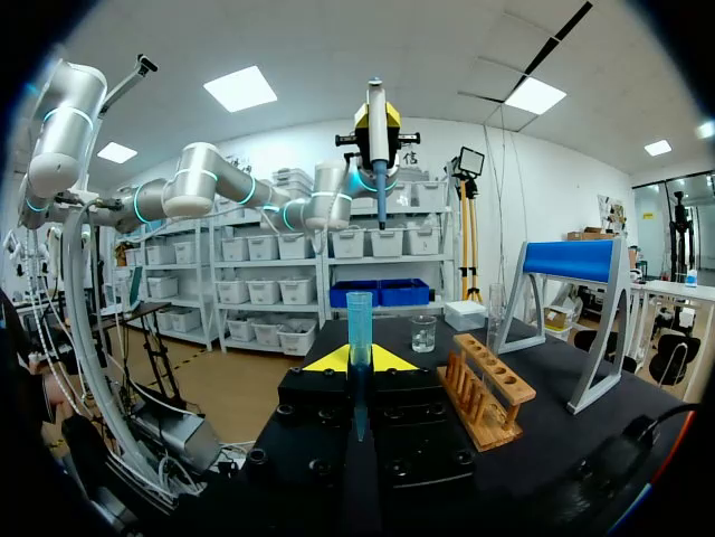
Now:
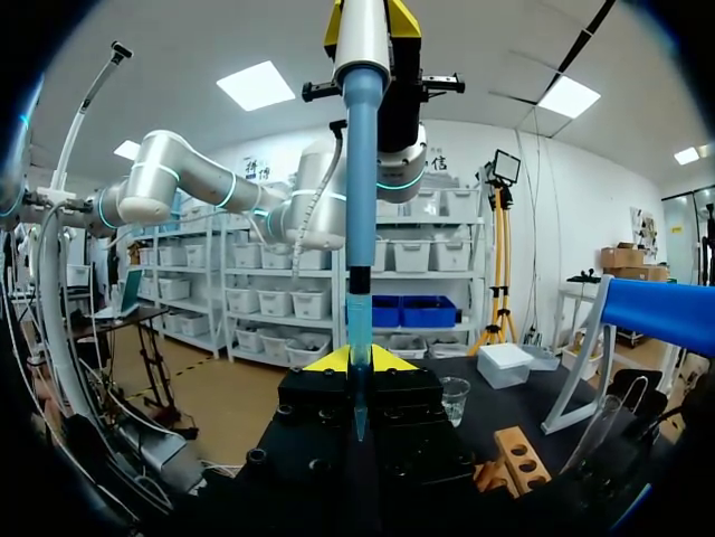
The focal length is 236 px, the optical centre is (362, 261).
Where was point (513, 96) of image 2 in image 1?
[480, 96]
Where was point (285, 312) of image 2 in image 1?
[274, 300]
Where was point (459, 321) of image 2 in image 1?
[433, 299]
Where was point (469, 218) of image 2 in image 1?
[438, 207]
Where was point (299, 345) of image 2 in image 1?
[289, 329]
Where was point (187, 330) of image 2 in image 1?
[178, 326]
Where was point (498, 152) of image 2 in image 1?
[463, 149]
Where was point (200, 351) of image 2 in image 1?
[193, 345]
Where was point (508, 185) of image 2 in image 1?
[473, 177]
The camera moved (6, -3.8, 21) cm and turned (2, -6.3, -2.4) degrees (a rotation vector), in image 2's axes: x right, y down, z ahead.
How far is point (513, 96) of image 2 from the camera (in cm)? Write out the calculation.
In image 1: (480, 96)
Lens distortion: too large to triangulate
Estimated depth ≈ 153.3 cm
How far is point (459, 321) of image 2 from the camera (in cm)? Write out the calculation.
In image 1: (433, 299)
Lens distortion: too large to triangulate
Estimated depth ≈ 175.7 cm
